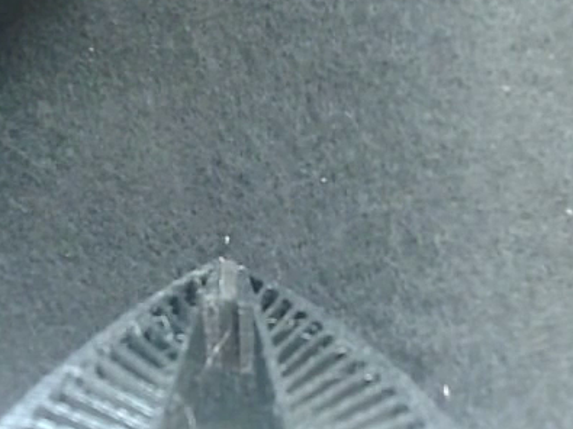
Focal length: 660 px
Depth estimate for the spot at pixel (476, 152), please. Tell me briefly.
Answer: That's 14.5cm.
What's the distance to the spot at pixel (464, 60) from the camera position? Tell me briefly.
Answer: Roughly 14.7cm.
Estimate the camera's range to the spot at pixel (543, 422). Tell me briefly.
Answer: Estimated at 13.9cm.
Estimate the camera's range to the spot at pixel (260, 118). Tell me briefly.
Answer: Its depth is about 14.7cm.
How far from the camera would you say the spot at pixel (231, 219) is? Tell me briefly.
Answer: The depth is 14.6cm.
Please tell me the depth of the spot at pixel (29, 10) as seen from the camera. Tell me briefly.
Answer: 15.3cm.
